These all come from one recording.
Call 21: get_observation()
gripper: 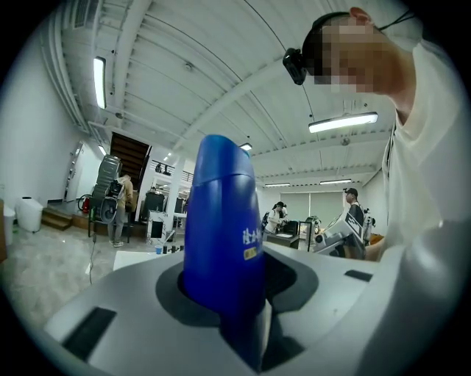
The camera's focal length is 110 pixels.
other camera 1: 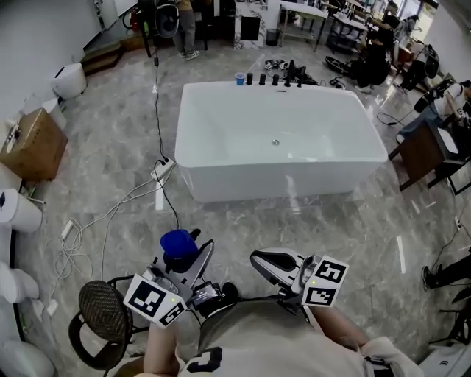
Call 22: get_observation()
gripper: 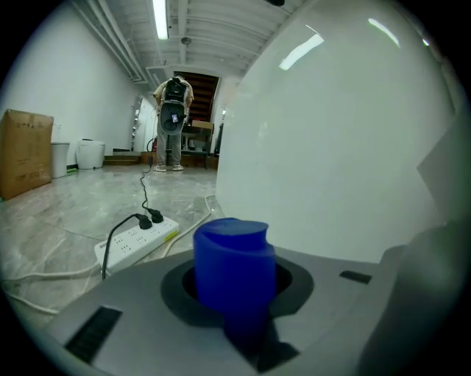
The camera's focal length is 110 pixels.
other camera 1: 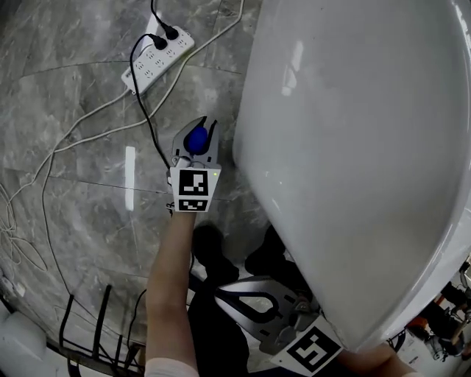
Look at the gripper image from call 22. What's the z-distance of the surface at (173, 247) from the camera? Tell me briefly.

Somewhere near 0.24 m.

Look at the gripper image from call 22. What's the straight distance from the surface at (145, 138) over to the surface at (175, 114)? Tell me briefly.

~3.99 m

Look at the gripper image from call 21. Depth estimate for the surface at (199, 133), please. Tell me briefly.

Close to 2.68 m.

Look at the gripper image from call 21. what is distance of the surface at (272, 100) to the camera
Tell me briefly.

Maybe 1.49 m.

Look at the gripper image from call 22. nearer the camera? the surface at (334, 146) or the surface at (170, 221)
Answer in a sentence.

I'd say the surface at (334, 146).

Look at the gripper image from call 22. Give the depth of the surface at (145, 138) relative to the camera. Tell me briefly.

3.62 m or so.

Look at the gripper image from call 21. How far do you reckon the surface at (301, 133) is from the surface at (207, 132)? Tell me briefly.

Best guess: 2.22 m.

